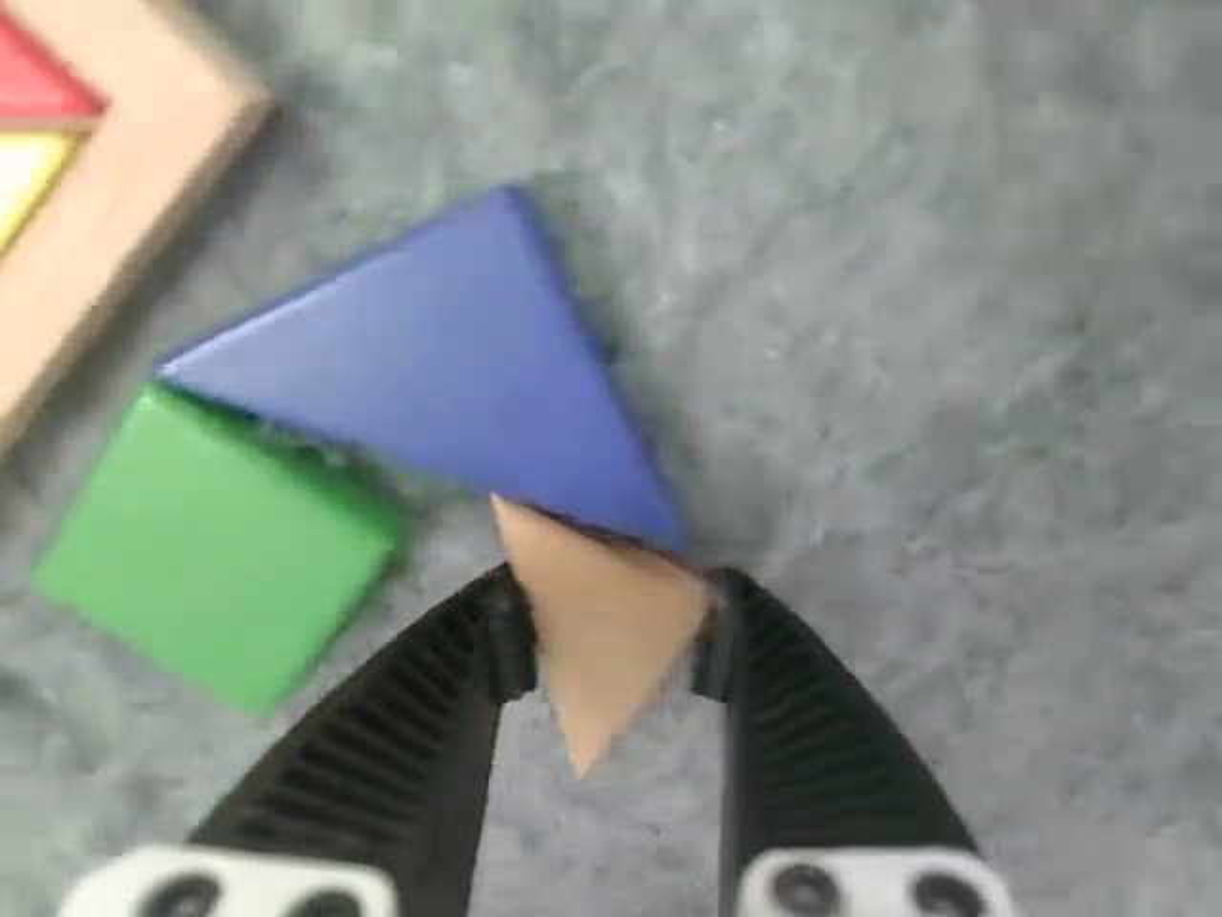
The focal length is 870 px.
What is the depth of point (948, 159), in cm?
10.1
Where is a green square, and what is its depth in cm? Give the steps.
Position in the image: (220, 543)
Endpoints: (95, 468), (348, 617)
Span in the image = √((348 - 95)² + (617 - 468)²) = 294 px
Real span ≈ 3.6 cm
Distance from the camera = focal length · real span / span in the image = 870 · 3.6 / 294 = 10.7 cm
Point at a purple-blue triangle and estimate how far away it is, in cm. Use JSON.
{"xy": [442, 365], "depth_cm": 10.1}
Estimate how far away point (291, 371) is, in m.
0.101
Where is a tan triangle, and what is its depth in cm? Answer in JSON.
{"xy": [602, 648], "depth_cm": 11.6}
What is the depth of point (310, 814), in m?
0.082
